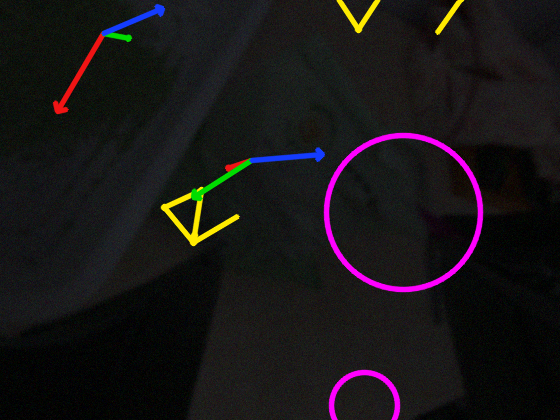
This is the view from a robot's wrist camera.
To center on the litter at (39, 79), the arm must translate left.
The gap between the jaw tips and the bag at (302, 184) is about 194 mm.
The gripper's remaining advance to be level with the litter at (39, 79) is 238 mm.
